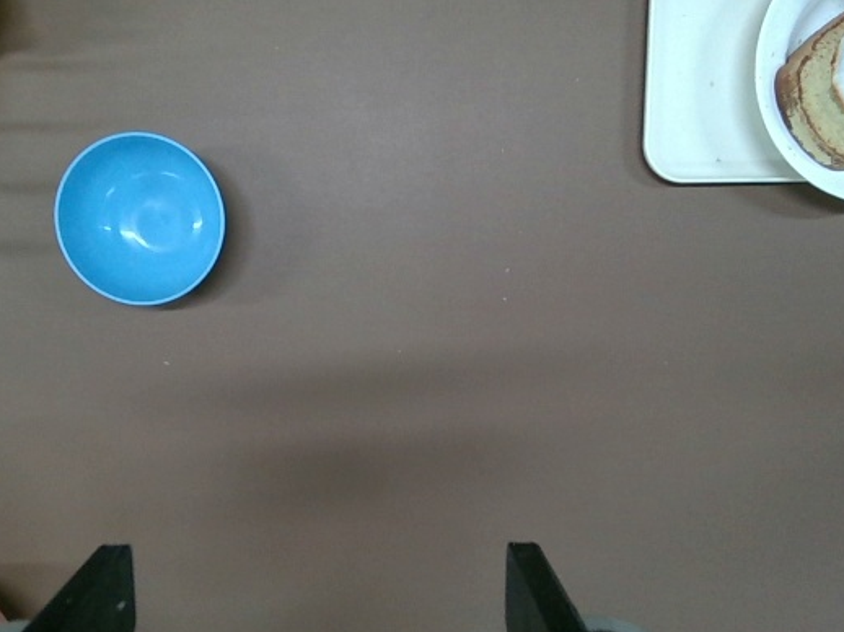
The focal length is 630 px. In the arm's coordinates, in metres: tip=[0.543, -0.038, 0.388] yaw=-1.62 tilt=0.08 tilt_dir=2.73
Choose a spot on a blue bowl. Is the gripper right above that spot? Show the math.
Blue bowl: at (140, 217)
Where the gripper would land: (363, 317)
Gap right in the image ≈ -0.188 m
Gap up in the image ≈ 0.089 m
Image right, in the arm's axes = (cos(yaw), sin(yaw)) = (cos(-1.62), sin(-1.62)) = (-0.049, -0.999)
Image up, in the arm's axes = (-sin(yaw), cos(yaw)) = (0.999, -0.049)
Move = gap right × image right + gap up × image up = -0.188 × (-0.049, -0.999) + 0.089 × (0.999, -0.049) = (0.098, 0.183) m
Target = tip + move = (0.543, -0.038) + (0.098, 0.183) = (0.641, 0.145) m
Distance to move = √(0.098² + 0.183²) = 0.208 m
Lined up (within 0.02 m)? 0.208 ≥ 0.02, so no
